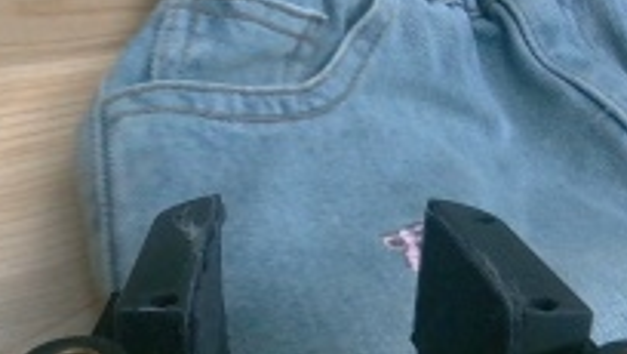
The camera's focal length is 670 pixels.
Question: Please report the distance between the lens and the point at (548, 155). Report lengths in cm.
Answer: 23.4 cm

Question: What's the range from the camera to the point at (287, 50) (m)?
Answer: 0.205 m

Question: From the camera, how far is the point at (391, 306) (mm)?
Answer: 164 mm

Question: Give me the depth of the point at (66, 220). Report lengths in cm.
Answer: 16.2 cm

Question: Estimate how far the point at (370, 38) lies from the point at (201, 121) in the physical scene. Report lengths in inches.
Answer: 2.6 in

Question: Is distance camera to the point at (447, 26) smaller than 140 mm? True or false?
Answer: False

